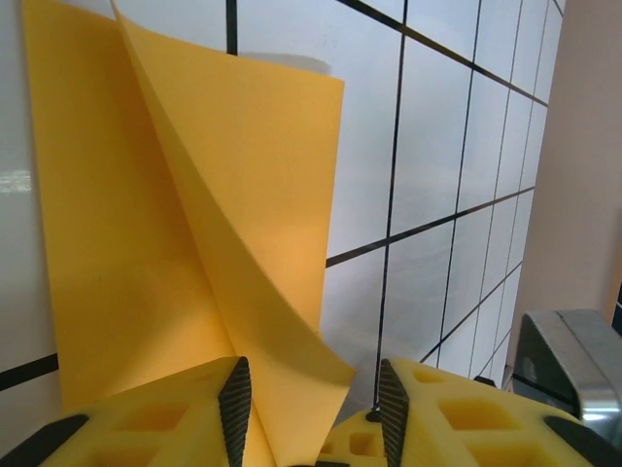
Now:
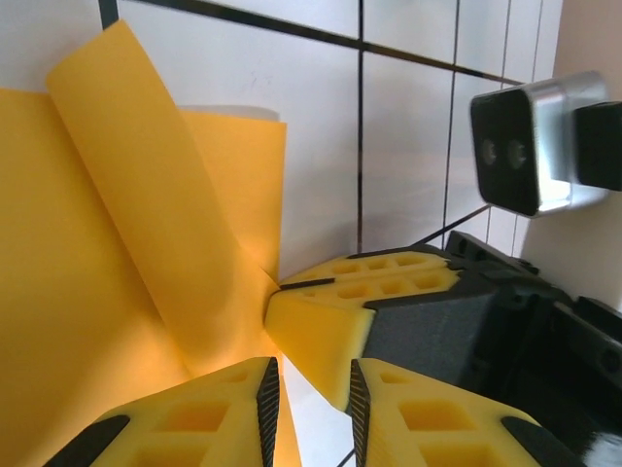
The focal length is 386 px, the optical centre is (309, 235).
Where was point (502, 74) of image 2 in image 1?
[510, 80]
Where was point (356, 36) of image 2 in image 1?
[401, 20]
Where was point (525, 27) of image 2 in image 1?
[530, 41]
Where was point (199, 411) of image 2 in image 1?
on the gripper
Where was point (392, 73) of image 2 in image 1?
[425, 59]
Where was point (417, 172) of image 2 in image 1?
[438, 155]
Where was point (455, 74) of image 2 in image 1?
[473, 72]
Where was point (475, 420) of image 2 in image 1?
on the gripper
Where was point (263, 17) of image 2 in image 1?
out of view
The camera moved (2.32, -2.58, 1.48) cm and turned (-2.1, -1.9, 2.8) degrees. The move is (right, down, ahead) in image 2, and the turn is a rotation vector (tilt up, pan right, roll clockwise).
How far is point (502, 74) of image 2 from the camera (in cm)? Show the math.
Match in image 1: (510, 80)
Lens distortion: small
Corrected for the turn = (510, 80) rotated by (2.1, 1.9, -2.8) degrees = (522, 50)
Disparity in y = 50 - 74 = -24 px
Pixels from centre = 50 - 235 = -185 px
Depth = (focal length * move down - pixels from centre * move ahead) / disparity = (386 * (-2.58) - (-185) * 1.48) / (-24) = (-995.88 - (-273.8)) / (-24) = -722.08 / (-24) = 30.1 cm
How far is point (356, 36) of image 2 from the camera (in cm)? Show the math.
Match in image 1: (401, 20)
Lens distortion: small
Corrected for the turn = (401, 20) rotated by (2.1, 1.9, -2.8) degrees = (405, -6)
Disparity in x = 405 - 356 = 49 px
Pixels from centre = 405 - 309 = 96 px
Depth = (focal length * move right - pixels from centre * move ahead) / disparity = (386 * 2.32 - 96 * 1.48) / 49 = (895.52 - 142.08) / 49 = 753.44 / 49 = 15.4 cm
